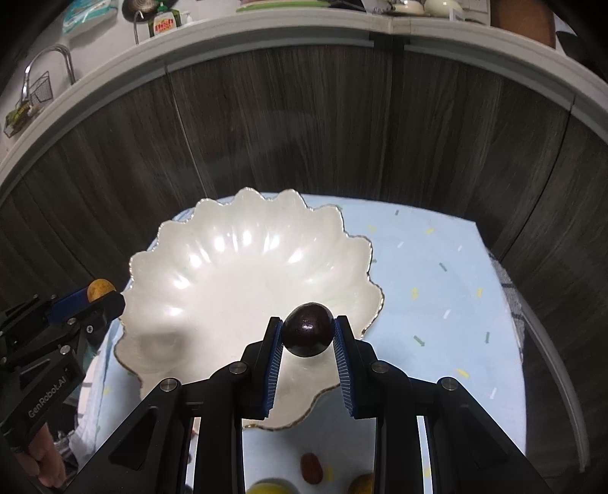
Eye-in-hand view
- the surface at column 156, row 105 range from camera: 26.9cm
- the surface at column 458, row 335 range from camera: 22.0cm
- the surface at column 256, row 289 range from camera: 27.6cm
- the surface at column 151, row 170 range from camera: 34.9cm
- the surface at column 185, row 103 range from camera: 29.2cm
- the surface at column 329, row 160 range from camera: 50.0cm
